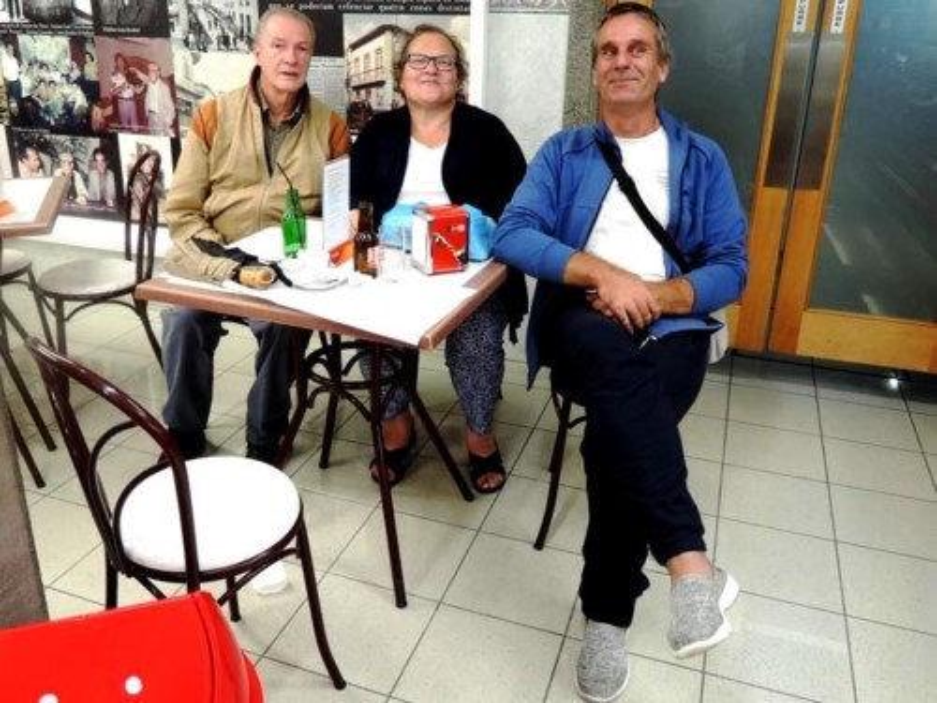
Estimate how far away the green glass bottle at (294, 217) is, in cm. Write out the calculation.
Edge pixels: (293, 187), (293, 258)
True span ≈ 19.5 cm
Span in pixels = 258 − 187 = 71 px
Focal length ≈ 650 px
Depth = focal length × true span / span in pixels = 650 × 19.5 / 71 = 178.5 cm
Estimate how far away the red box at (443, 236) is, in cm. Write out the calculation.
Edge pixels: (440, 205), (440, 274)
True span ≈ 17.7 cm
Span in pixels = 274 − 205 = 69 px
Depth = focal length × true span / span in pixels = 650 × 17.7 / 69 = 166.7 cm
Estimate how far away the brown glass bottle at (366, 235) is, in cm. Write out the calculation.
Edge pixels: (365, 202), (365, 274)
True span ≈ 17.9 cm
Span in pixels = 274 − 202 = 72 px
Depth = focal length × true span / span in pixels = 650 × 17.9 / 72 = 161.6 cm
